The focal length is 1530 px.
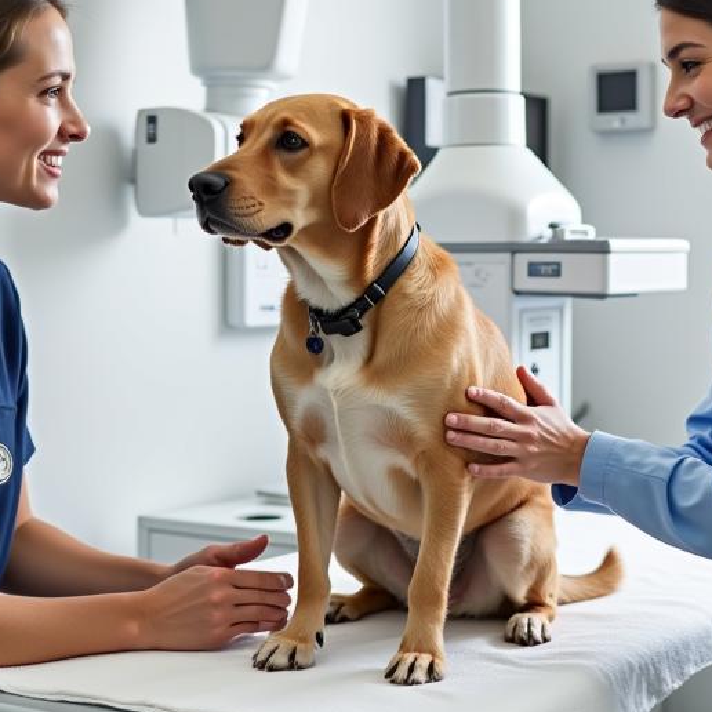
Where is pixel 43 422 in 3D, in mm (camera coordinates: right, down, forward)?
(-511, 109, 2533)

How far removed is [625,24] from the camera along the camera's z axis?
3390 mm

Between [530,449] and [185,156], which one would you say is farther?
[185,156]

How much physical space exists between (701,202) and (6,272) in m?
1.98

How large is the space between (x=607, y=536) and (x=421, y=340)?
2.54 feet

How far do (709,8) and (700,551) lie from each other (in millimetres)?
487

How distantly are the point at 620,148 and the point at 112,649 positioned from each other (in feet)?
7.46

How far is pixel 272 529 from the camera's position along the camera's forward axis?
2.54 meters

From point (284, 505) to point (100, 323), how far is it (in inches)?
19.4

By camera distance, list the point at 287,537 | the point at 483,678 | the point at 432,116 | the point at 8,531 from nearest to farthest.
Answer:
the point at 483,678 < the point at 8,531 < the point at 287,537 < the point at 432,116

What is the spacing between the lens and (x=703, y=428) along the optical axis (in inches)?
63.4

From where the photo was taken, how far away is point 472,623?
62.6 inches

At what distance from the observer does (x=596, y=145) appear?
136 inches

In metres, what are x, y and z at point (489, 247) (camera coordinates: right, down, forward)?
(0.22, -0.18, 2.49)

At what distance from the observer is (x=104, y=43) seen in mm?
2607

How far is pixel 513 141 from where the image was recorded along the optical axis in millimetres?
2504

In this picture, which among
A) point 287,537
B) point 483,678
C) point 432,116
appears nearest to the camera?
point 483,678

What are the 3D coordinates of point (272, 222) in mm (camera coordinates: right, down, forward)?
(-74, -118, 1362)

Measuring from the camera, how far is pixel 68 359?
8.44ft

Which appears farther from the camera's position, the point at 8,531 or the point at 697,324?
the point at 697,324

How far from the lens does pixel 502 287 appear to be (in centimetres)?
252

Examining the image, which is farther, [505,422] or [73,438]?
[73,438]

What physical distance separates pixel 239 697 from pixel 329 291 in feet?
1.24
